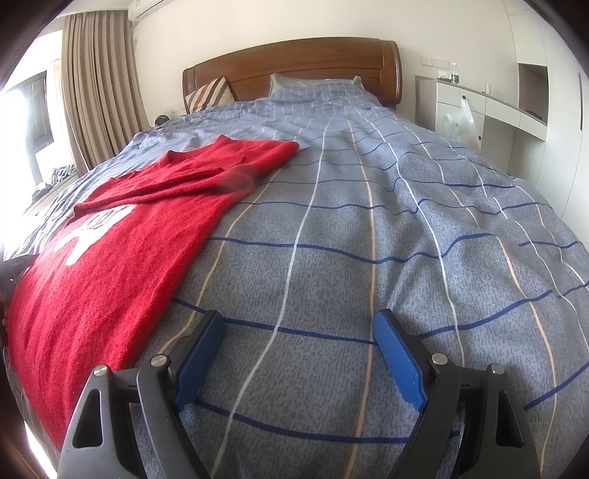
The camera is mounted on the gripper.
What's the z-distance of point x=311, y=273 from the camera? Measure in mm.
Around 114 mm.

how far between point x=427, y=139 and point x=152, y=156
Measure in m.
Around 0.676 m.

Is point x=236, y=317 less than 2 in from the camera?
No.

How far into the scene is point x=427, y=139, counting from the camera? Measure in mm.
Around 253 mm.

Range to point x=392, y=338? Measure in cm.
Around 7.6 cm.

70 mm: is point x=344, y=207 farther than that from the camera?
Yes.

